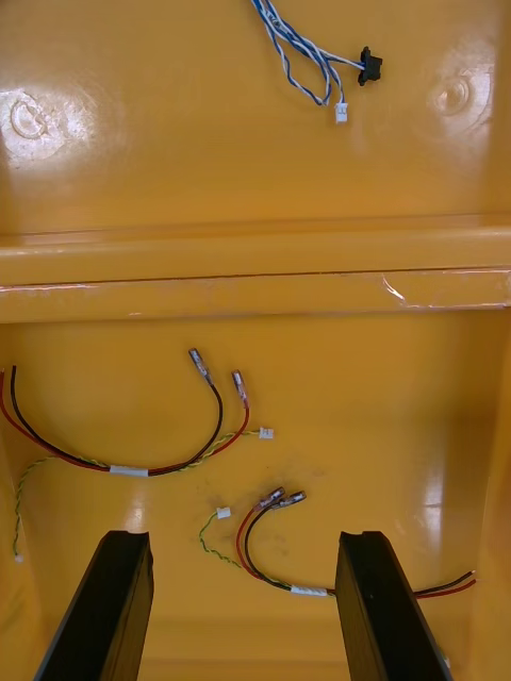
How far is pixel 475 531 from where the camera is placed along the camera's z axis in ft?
0.873

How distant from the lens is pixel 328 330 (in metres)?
0.234

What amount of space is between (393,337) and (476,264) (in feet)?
0.267

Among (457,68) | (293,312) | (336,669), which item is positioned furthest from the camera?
(336,669)

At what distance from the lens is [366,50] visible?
0.627ft

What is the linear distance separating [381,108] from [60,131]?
16.0 cm

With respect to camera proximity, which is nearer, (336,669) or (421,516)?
(421,516)

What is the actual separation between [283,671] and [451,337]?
26.7 centimetres

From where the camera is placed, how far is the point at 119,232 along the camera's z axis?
0.222 meters

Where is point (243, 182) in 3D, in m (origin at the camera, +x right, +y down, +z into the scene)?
(-0.002, -0.081, 0.214)

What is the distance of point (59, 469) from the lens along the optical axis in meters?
0.264

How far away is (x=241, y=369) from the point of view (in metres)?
0.241

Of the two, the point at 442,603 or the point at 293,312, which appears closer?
the point at 293,312

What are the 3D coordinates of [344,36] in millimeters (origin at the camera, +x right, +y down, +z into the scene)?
(46, -142, 194)

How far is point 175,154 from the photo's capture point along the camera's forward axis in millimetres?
212

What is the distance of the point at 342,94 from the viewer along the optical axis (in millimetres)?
199

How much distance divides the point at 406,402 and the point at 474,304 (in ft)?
0.315

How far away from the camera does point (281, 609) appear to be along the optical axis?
288 millimetres

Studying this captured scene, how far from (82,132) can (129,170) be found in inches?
1.16

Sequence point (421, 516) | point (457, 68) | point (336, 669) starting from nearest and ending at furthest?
point (457, 68) < point (421, 516) < point (336, 669)

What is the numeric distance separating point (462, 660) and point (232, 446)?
0.232 m

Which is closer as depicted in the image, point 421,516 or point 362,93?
point 362,93

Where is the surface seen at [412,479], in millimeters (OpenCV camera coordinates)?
(102, 86, 257)
